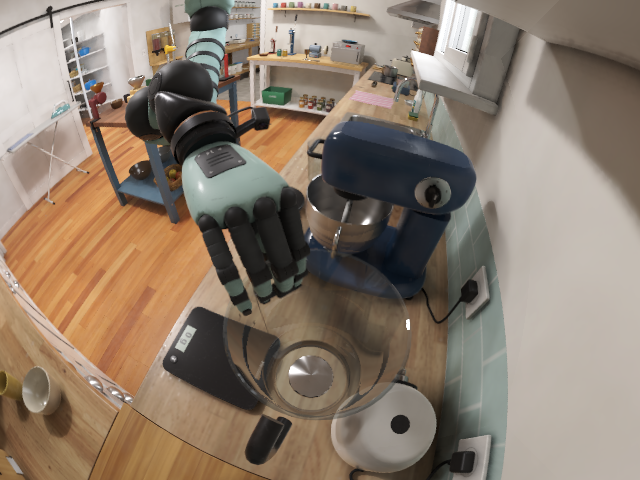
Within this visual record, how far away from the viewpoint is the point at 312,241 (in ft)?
2.28

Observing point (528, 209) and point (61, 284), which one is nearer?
point (528, 209)

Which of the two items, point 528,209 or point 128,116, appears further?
point 528,209

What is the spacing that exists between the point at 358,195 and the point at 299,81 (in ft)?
12.58

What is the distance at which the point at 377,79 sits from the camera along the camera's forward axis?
2.30m

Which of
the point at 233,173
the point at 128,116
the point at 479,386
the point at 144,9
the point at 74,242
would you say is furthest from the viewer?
the point at 144,9

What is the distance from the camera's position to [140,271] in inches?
64.48

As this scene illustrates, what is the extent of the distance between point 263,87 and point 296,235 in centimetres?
440.4

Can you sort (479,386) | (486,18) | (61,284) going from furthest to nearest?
(61,284) → (486,18) → (479,386)

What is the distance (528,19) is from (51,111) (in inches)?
166.13

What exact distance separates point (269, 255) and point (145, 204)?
8.291ft

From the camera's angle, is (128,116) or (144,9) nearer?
(128,116)

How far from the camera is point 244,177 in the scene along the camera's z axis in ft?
0.60

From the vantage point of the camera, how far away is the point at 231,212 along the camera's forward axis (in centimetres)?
17.1

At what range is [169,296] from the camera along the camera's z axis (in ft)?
5.06

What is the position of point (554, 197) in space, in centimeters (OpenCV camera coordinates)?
(35.1, -6.4, 28.9)

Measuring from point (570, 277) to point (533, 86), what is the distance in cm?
39.1

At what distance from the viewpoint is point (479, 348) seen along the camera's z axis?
1.333 ft

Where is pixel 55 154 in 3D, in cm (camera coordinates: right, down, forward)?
(-345.7, -111.8, 214.6)

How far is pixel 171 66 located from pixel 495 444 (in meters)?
0.62

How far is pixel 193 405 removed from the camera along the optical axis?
418 millimetres

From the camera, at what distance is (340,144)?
457 millimetres

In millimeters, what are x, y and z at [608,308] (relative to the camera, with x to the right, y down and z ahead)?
(295, 70, 152)
